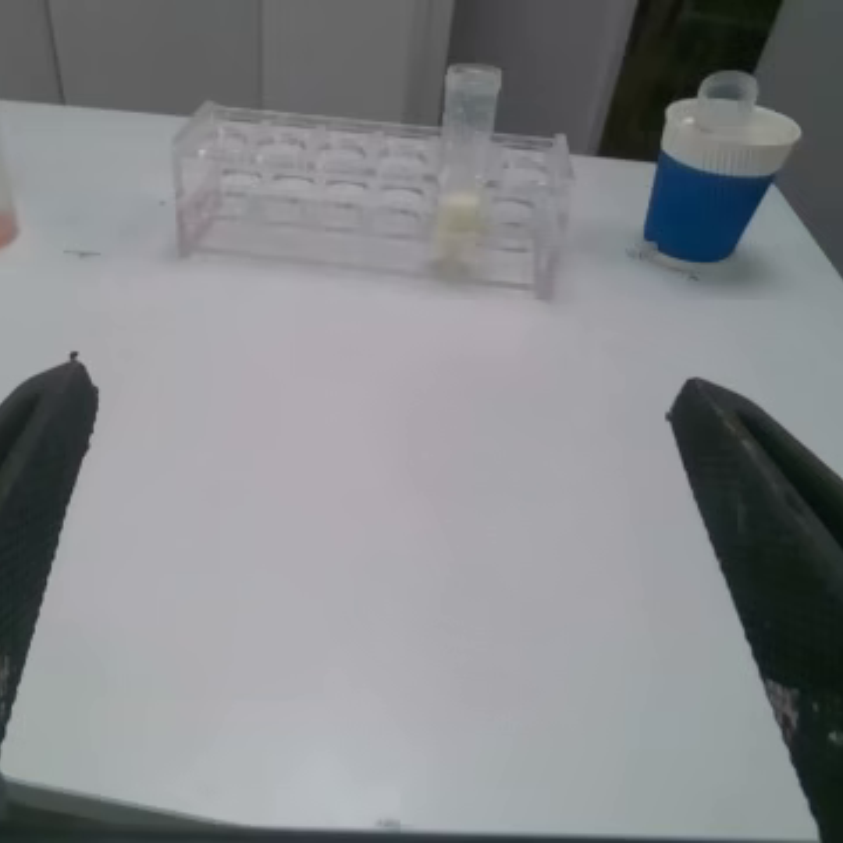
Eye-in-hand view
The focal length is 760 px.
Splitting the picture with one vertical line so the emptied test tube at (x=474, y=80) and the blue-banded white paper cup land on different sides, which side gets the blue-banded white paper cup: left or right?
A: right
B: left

A: right

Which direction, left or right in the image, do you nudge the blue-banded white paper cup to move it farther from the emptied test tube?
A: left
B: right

B: right

